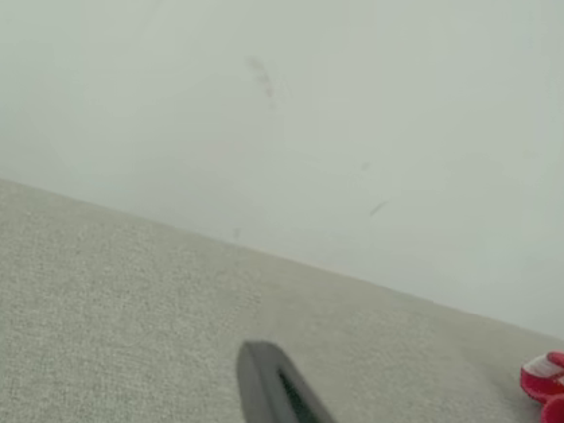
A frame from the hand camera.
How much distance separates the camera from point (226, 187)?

641 mm

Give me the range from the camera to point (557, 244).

747 mm

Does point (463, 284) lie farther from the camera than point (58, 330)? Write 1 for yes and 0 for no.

1

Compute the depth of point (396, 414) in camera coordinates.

315 mm

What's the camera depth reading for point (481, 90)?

653 mm

